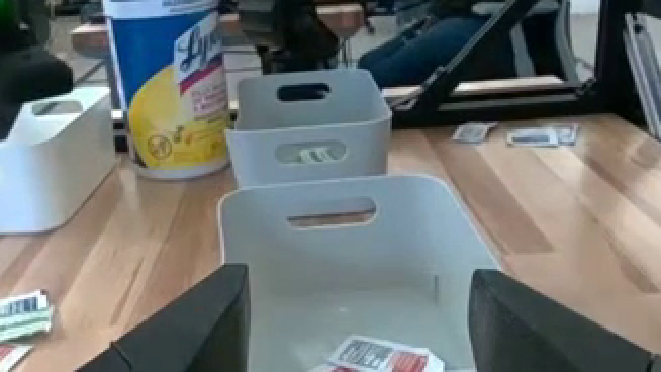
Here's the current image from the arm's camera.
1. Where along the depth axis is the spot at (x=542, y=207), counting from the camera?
0.566 m.
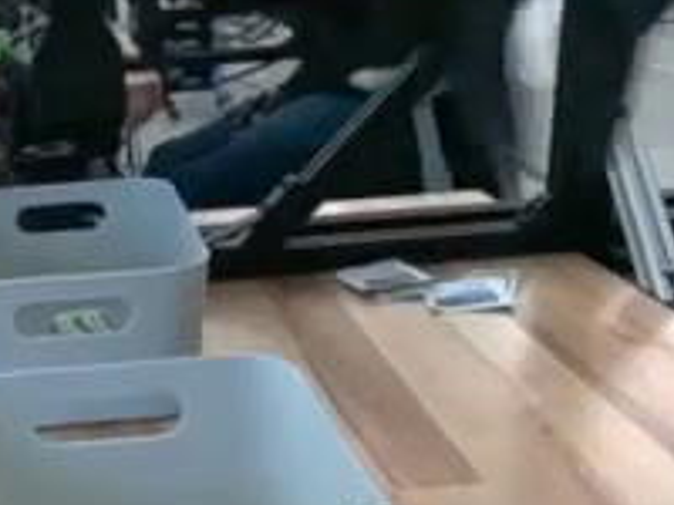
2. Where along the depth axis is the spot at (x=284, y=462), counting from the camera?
0.416 m.
